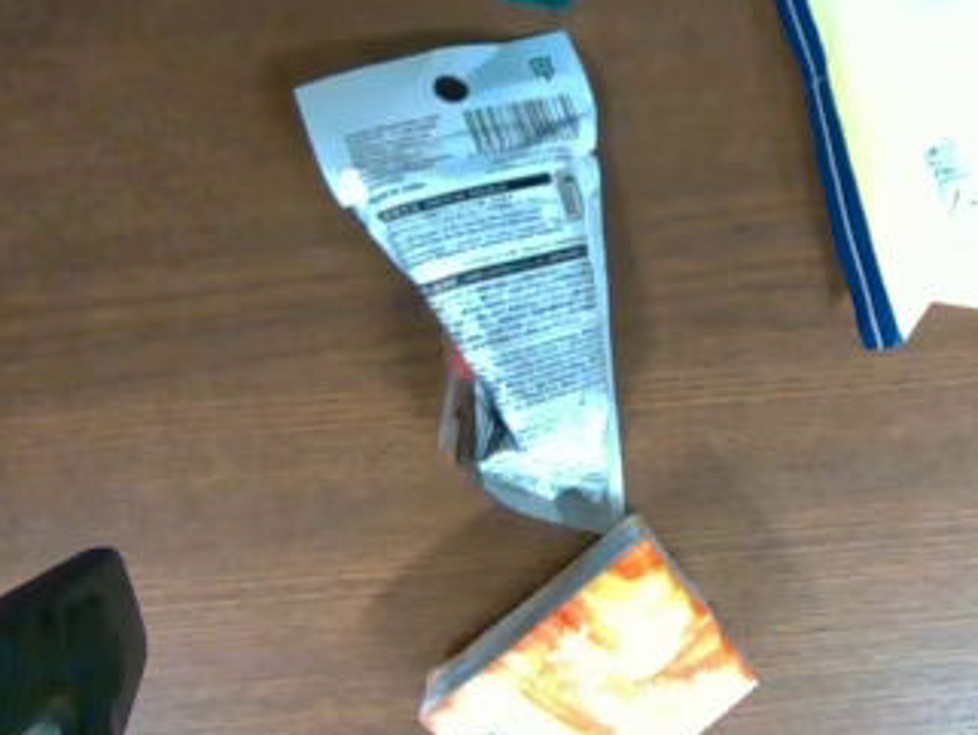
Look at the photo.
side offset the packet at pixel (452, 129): left by 4.8 cm
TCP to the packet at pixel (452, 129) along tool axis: 18.1 cm
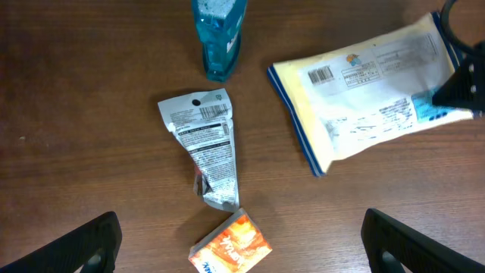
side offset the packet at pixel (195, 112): left by 5.1 cm
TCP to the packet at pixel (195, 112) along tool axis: 18.0 cm
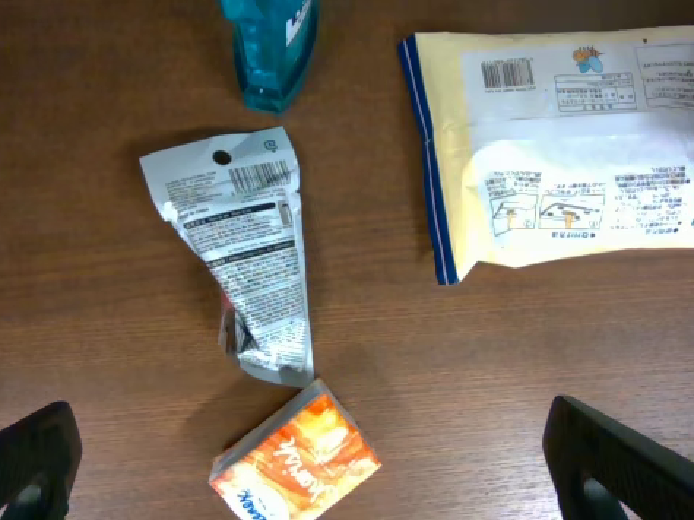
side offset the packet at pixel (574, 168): right by 13.3 cm
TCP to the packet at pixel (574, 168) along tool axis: 16.5 cm
